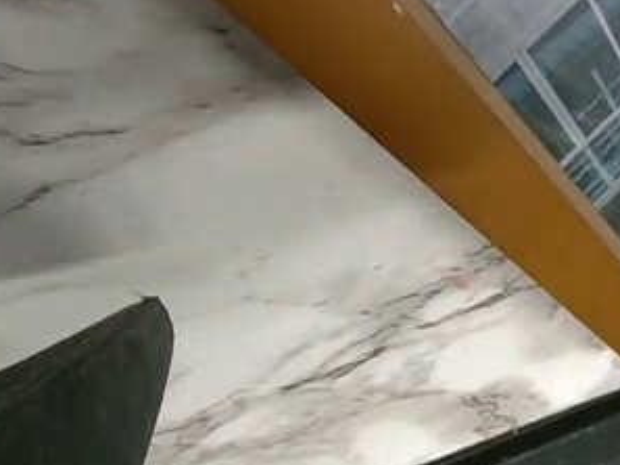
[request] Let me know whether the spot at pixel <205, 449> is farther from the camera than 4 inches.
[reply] Yes
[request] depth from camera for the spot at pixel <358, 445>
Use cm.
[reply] 25.6 centimeters
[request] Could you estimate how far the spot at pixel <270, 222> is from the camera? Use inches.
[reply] 7.1 inches
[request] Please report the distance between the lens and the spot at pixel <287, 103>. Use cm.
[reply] 16.1 centimeters
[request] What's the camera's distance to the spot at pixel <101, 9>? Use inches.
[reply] 5.3 inches
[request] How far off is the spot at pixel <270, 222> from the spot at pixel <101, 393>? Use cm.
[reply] 6.5 centimeters
